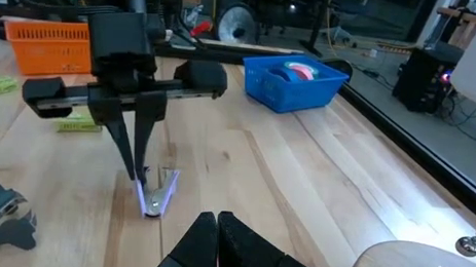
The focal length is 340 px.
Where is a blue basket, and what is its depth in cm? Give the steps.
Position in the image: (288, 97)
Opposite edges: (245, 86), (344, 81)
Size in the image = √((344 - 245)² + (86 - 81)²) = 99 px
Real size ≈ 16.1 cm
Depth = focal length · real size / size in the image = 340 · 16.1 / 99 = 55.3 cm
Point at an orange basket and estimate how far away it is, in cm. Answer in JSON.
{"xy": [50, 43], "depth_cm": 50.7}
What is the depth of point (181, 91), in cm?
30.2
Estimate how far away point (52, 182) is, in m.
0.323
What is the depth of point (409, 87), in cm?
309.4
